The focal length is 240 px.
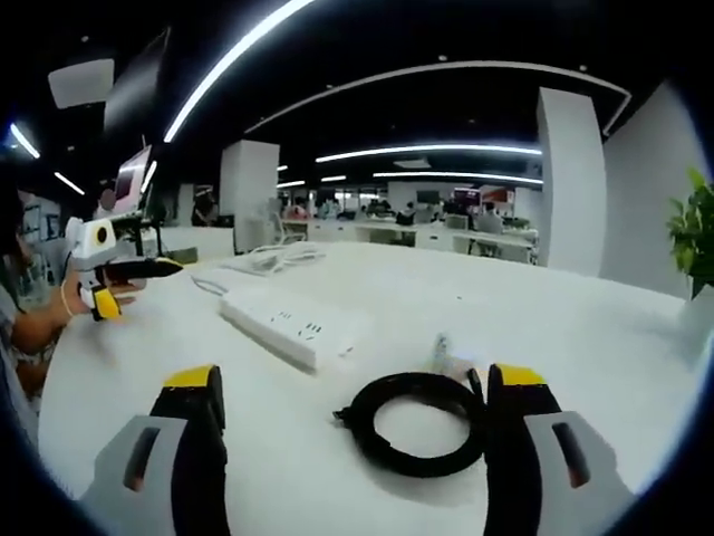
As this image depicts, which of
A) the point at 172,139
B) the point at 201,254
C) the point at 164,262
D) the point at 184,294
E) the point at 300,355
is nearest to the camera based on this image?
the point at 300,355

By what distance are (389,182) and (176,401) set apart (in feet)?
17.87

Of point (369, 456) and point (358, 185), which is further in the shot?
point (358, 185)

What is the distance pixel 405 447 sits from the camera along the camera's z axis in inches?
4.56

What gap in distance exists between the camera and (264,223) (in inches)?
149.53

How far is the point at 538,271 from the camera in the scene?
2.026ft

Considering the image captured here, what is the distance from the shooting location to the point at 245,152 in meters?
3.94

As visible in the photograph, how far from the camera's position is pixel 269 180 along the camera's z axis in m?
4.38

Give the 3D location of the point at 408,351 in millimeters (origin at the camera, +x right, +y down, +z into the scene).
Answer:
(57, 91, 237)

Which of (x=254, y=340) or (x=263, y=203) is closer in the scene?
(x=254, y=340)

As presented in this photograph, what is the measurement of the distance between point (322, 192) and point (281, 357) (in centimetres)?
530.2

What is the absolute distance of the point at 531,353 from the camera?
8.05 inches

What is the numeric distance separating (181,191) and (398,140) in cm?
495.9

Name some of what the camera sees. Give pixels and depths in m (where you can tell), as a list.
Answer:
- power strip (292, 322): 0.240 m
- counter (580, 324)
- black coil (415, 421): 0.139 m
- small white charger (443, 355): 0.180 m

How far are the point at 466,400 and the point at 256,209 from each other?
4.79 m

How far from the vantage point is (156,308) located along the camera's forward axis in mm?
295

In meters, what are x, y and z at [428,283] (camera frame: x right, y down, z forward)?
(0.161, 0.036, 0.498)

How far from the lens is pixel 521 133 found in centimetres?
284.2
